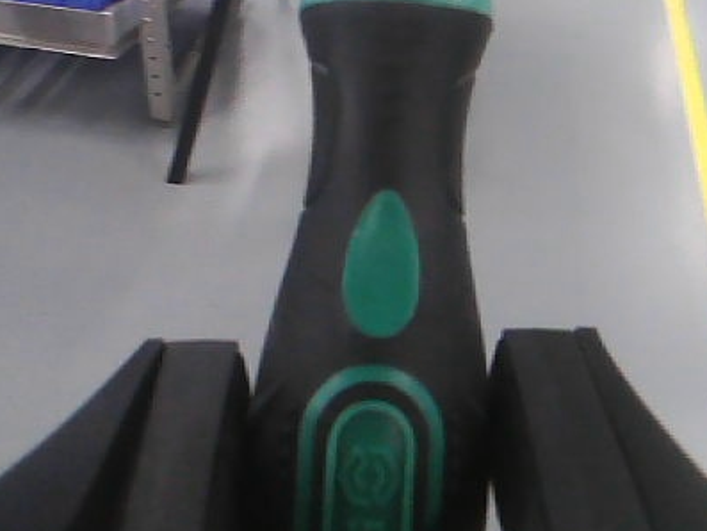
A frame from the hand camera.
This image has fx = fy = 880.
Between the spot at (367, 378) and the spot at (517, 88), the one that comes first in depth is the spot at (367, 378).
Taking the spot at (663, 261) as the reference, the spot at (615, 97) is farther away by 1.6 feet.
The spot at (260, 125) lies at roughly 7.0 feet from the camera.
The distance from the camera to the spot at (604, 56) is 8.0 feet.
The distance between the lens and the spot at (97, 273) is 5.7 feet.
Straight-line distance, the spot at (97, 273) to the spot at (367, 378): 5.6 feet.
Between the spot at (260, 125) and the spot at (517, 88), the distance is 2.3 feet.
